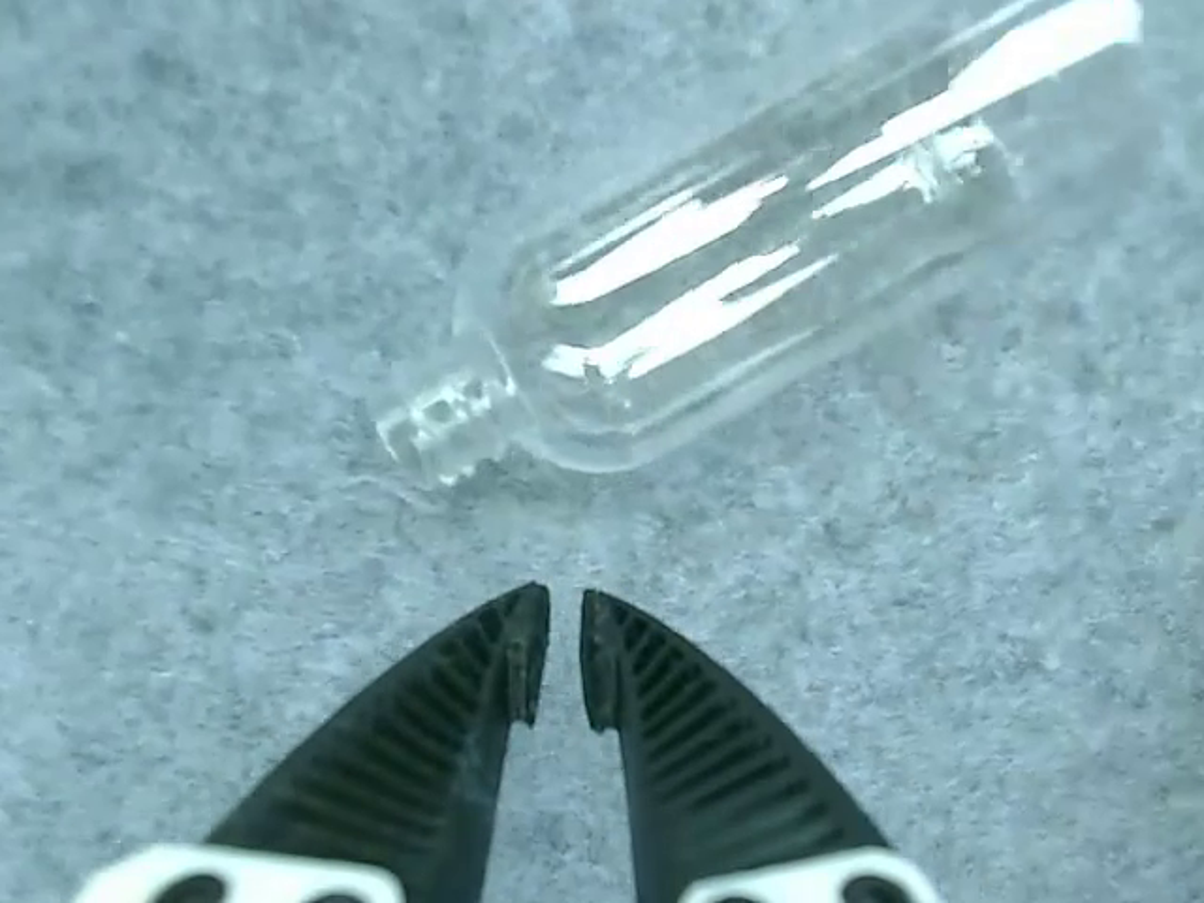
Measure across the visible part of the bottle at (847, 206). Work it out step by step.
Real size ≈ 14.2 cm
Edge pixels: (393, 454), (1131, 52)
Size in the image = √((1131 − 393)² + (454 − 52)²) = 840 px
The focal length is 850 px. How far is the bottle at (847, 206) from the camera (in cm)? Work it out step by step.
Depth = focal length × real size / size in the image = 850 × 14.2 / 840 = 14.4 cm
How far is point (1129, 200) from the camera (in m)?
0.151
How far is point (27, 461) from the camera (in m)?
0.133
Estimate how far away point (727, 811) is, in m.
0.086
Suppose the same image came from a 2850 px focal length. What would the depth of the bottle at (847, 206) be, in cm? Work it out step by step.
Depth = focal length × real size / size in the image = 2850 × 14.2 / 840 = 48.2 cm
